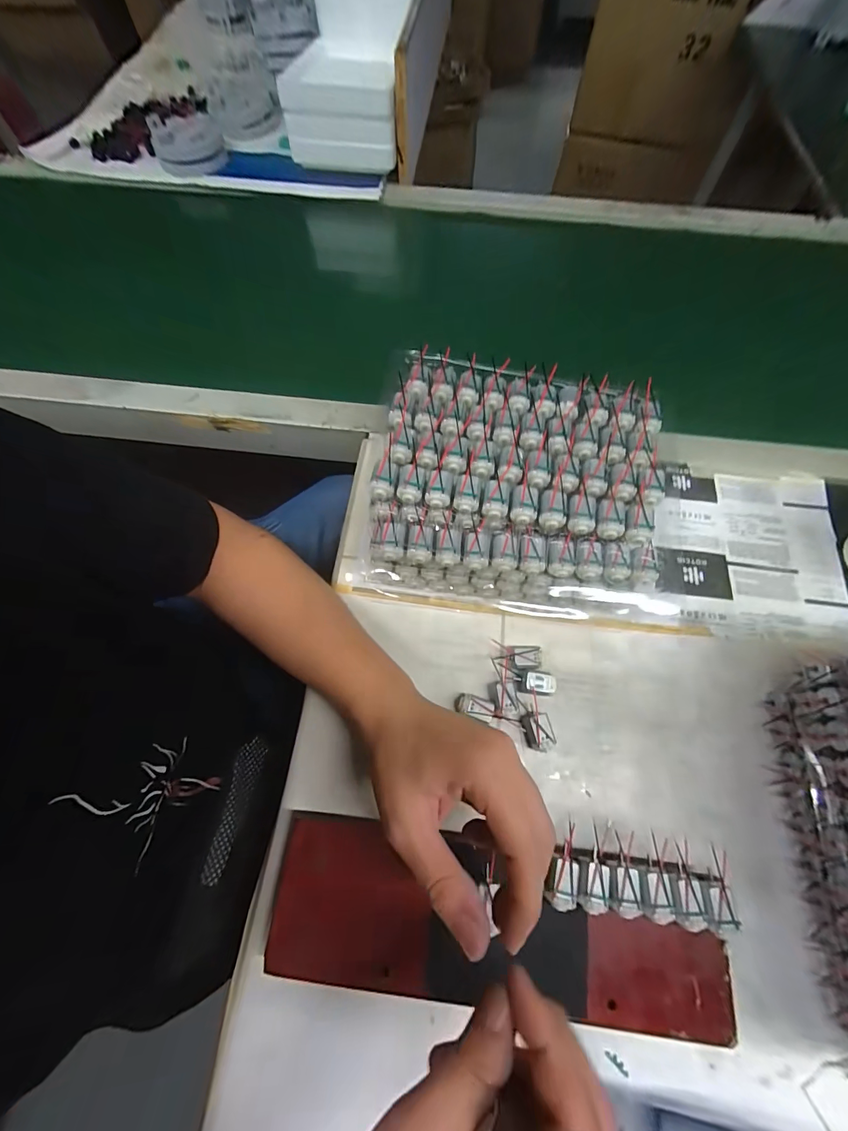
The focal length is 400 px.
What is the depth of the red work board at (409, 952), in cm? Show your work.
Opposite edges: (277, 884), (728, 953)
Real size: about 30.5 cm
Apparent size = sqrt((728 - 277)^2 + (953 - 884)^2) = 456 px
Distance from the camera = focal length * real size / apparent size = 400 * 30.5 / 456 = 26.8 cm
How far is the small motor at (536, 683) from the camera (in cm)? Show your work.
Opposite edges: (516, 682), (556, 685)
Real size: about 3.3 cm
Apparent size = sqrt((556 - 516)^2 + (685 - 682)^2) = 40 px
Distance from the camera = focal length * real size / apparent size = 400 * 3.3 / 40 = 33.0 cm
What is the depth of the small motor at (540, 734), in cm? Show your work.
Opposite edges: (531, 711), (544, 752)
Real size: about 3.5 cm
Apparent size = sqrt((544 - 531)^2 + (752 - 711)^2) = 43 px
Distance from the camera = focal length * real size / apparent size = 400 * 3.5 / 43 = 32.6 cm
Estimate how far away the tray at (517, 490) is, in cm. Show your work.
Opposite edges: (369, 481), (664, 481)
Real size: about 26.5 cm
Apparent size = 664 - 369 = 295 px
Distance from the camera = focal length * real size / apparent size = 400 * 26.5 / 295 = 35.9 cm
